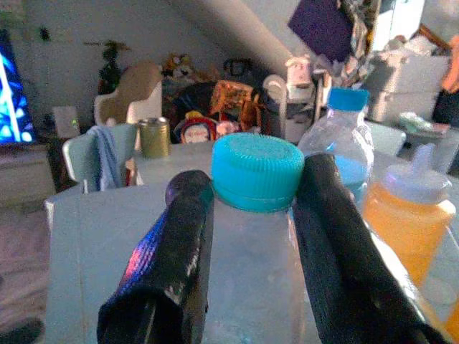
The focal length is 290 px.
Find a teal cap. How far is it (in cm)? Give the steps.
Location: (257, 168)
Opposite edges: (212, 166), (299, 179)
Span in pixels = sqrt((299 - 212)**2 + (179 - 166)**2) = 88 px
True span ~ 2.9 cm
Depth = focal length * true span / span in pixels = 290 * 2.9 / 88 = 9.6 cm
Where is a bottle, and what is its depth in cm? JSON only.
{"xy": [341, 134], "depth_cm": 22.9}
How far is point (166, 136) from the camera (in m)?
1.33
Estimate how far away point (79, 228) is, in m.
0.40
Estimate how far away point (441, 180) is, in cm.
22.2
